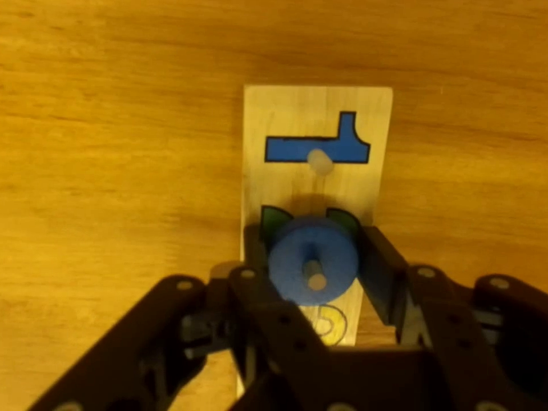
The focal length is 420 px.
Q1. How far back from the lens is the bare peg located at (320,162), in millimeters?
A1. 161 millimeters

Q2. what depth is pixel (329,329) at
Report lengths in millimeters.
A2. 185 millimeters

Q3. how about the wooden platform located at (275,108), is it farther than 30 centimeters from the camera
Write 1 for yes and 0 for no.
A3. 0

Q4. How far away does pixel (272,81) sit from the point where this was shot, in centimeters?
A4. 15.8 centimeters

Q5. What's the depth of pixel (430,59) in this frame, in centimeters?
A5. 16.2 centimeters

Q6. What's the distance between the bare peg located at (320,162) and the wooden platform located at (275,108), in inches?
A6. 1.0 inches

